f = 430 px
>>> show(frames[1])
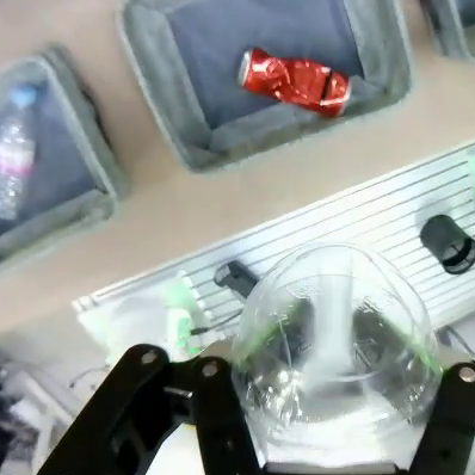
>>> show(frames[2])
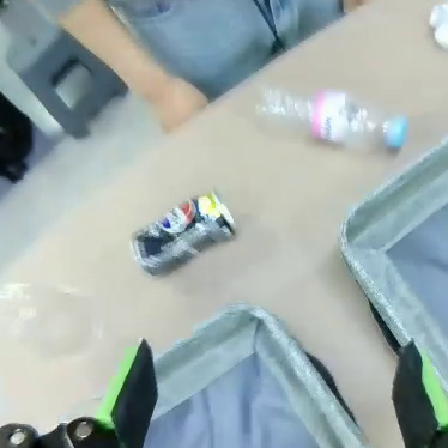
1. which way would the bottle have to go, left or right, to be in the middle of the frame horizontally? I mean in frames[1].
right
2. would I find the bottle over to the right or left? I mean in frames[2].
right
